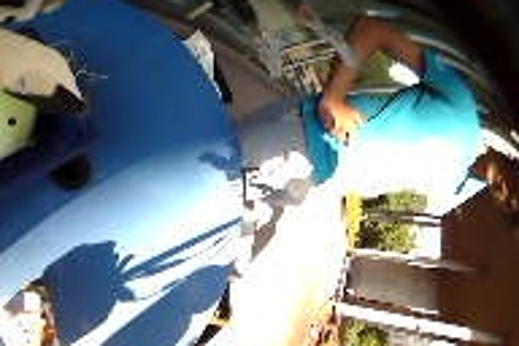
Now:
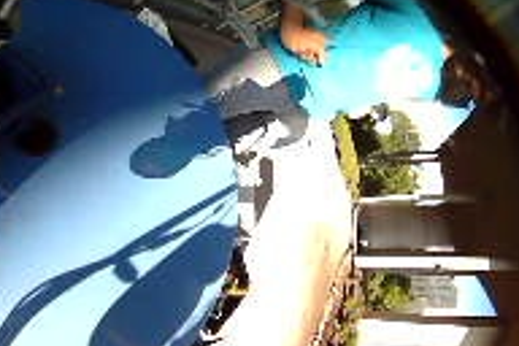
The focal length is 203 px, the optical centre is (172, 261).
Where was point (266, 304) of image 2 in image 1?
[242, 337]
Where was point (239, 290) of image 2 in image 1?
[219, 320]
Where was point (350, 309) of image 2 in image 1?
out of view
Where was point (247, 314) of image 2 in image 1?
[222, 342]
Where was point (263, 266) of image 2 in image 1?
[247, 298]
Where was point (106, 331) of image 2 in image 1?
out of view
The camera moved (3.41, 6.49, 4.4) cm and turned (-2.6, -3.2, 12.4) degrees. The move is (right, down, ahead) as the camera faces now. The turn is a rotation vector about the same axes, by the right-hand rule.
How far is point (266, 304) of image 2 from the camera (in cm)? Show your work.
In image 1: (242, 337)
Lens distortion: too large to triangulate
Estimated depth ~ 228.2 cm
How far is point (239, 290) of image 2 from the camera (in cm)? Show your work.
In image 1: (219, 320)
Lens distortion: small
Corrected for the turn = (219, 320) rotated by (2.6, 3.2, -12.4) degrees = (241, 298)
Disparity in y = 298 - 290 = 8 px, too small to triangulate
Estimated depth ~ 135.8 cm
